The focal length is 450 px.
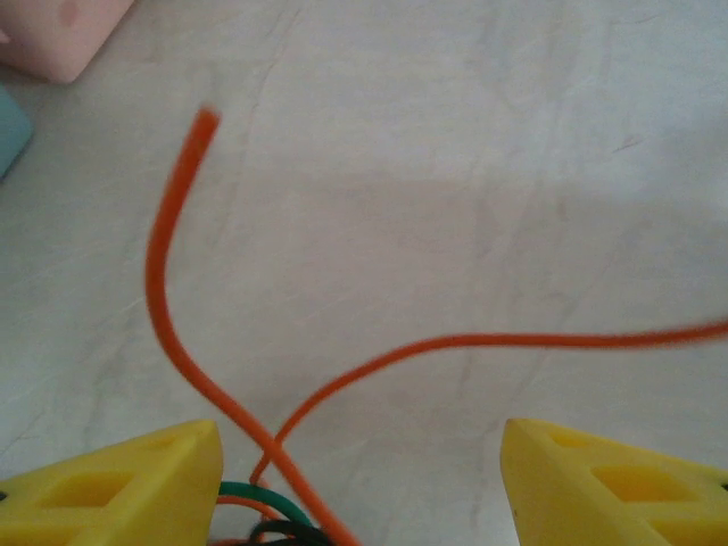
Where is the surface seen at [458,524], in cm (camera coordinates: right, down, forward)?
(3.2, 7.9, 13.9)

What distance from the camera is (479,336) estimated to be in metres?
0.157

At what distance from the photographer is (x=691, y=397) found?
0.161m

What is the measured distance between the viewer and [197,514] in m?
0.082

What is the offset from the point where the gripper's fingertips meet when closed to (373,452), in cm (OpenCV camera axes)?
(0.4, 2.1, 4.9)

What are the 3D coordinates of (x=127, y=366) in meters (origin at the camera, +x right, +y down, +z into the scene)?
(-0.072, 0.029, 0.139)

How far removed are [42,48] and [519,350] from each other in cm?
18.8

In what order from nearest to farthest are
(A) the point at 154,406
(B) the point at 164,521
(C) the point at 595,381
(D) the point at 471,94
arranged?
(B) the point at 164,521
(A) the point at 154,406
(C) the point at 595,381
(D) the point at 471,94

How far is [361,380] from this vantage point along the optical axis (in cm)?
14.8

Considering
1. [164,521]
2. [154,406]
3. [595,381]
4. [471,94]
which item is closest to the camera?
[164,521]

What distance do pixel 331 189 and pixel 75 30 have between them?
10.1cm

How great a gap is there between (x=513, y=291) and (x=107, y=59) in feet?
0.579

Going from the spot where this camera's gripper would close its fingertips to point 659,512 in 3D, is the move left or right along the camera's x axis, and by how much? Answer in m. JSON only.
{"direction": "right", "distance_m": 0.039}

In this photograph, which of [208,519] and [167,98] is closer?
[208,519]

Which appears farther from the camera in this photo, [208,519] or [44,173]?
[44,173]

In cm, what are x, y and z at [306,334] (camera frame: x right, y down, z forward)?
(-1.7, 2.0, 14.9)

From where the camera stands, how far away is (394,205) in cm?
16.7

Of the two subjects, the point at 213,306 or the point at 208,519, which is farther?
the point at 213,306

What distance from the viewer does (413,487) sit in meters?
0.140

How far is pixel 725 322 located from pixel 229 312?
0.612 ft

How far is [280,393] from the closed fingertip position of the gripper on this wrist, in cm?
5.7

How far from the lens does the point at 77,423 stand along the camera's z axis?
133mm

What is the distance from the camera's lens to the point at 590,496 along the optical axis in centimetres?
6.2

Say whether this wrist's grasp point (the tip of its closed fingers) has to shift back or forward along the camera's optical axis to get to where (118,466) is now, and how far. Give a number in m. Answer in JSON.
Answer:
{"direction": "back", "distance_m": 0.022}

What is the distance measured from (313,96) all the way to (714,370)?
18.5cm

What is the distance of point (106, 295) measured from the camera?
0.474 ft
